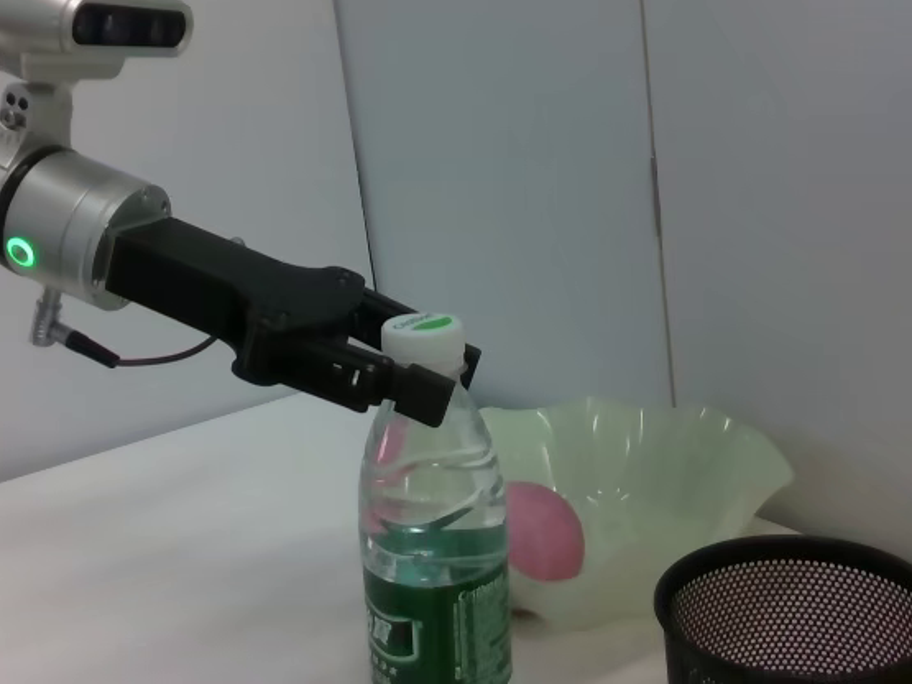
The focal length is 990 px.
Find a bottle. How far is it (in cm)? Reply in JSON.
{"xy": [434, 553], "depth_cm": 38.4}
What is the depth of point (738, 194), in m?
0.548
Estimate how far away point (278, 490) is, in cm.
71.1
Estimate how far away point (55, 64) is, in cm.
39.0
